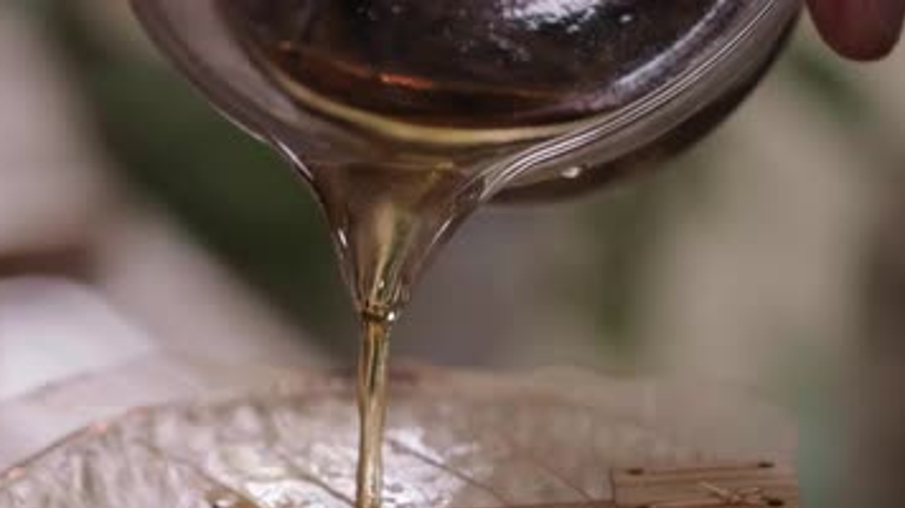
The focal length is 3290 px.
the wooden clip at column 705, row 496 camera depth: 13.9 inches
